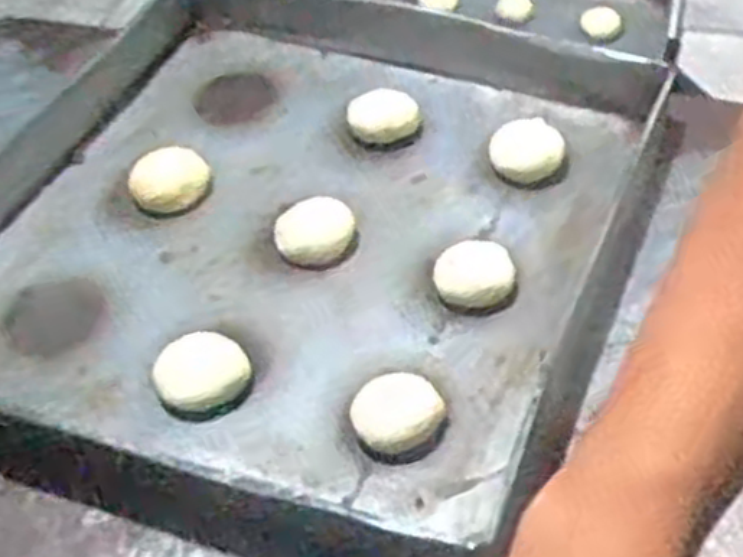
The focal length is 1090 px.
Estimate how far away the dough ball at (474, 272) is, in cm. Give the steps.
Opposite edges: (431, 276), (517, 276)
Actual size ≈ 6.1 cm
Size in the image = 517 - 431 = 86 px
Distance = focal length × actual size / size in the image = 1090 × 6.1 / 86 = 77.3 cm
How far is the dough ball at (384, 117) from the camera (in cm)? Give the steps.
Opposite edges: (345, 117), (421, 117)
Actual size ≈ 6.2 cm
Size in the image = 421 - 345 = 76 px
Distance = focal length × actual size / size in the image = 1090 × 6.2 / 76 = 88.9 cm
